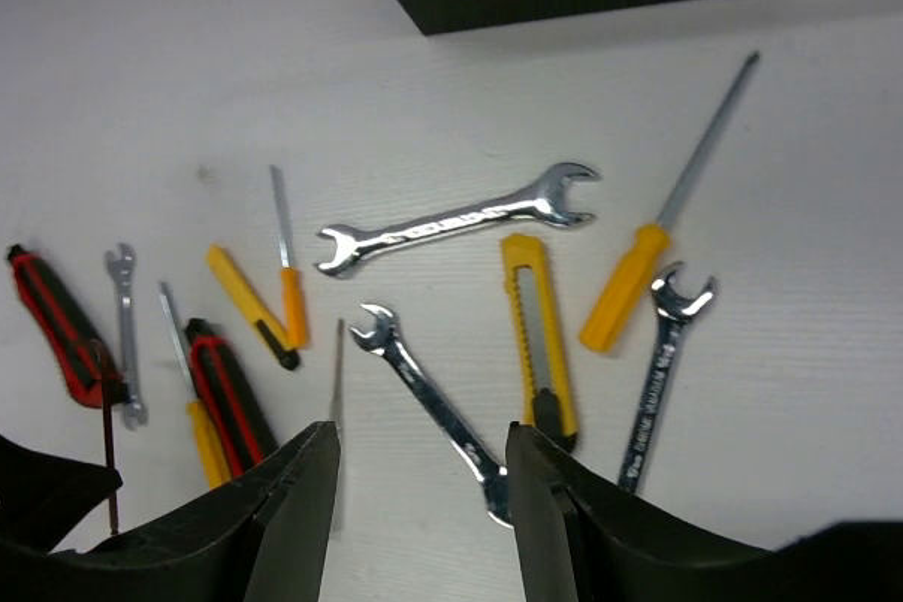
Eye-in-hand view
**Question:** Imagine looking back at the camera from the far side of the scene. Would the largest wrench seen at (455,221) be on your left or right compared to the longest screwdriver seen at (634,281)?
**Answer:** right

**Question:** If a person has spotted the largest wrench seen at (455,221), is looking rightward in the picture the right advice for finding the longest screwdriver seen at (634,281)?
**Answer:** yes

